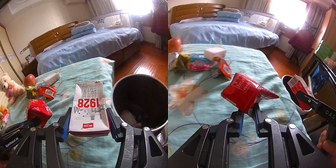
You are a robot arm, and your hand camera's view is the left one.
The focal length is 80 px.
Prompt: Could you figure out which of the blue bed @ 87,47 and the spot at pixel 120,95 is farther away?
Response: the blue bed @ 87,47

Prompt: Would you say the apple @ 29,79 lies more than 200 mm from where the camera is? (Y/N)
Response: Y

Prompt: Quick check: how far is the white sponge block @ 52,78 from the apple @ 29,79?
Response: 191 mm

